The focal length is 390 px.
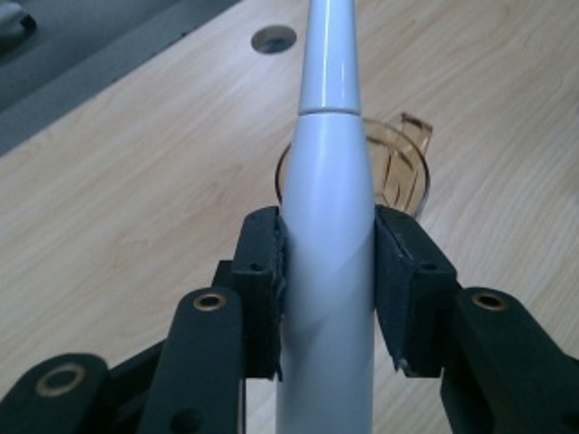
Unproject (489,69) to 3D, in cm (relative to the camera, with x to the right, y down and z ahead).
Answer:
(18.6, -13.7, 36.5)

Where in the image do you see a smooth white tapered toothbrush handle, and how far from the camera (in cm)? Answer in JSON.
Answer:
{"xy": [326, 245], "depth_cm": 9.1}

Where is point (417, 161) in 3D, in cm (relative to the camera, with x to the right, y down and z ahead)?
(6.7, -2.9, 20.7)

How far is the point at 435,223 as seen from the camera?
0.291 meters

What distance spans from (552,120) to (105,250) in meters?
0.382

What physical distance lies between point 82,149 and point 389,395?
1.094 feet

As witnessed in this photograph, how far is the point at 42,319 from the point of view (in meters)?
0.282

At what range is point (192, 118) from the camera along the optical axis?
0.370 m

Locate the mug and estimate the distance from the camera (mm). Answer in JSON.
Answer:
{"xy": [393, 163], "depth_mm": 226}

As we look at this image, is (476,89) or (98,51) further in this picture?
(98,51)

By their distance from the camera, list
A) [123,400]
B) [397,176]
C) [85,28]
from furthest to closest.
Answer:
[85,28] → [397,176] → [123,400]

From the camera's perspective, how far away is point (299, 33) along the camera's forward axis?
1.371ft

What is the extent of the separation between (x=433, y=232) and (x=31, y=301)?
0.304 m

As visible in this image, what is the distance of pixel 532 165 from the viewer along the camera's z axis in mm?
308

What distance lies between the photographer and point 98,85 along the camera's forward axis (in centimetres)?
128.1

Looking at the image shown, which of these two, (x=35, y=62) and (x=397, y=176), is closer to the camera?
(x=397, y=176)

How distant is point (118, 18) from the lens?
146.6 centimetres

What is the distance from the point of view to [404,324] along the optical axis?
7.8 cm

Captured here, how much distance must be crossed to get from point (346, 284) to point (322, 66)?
0.052 metres
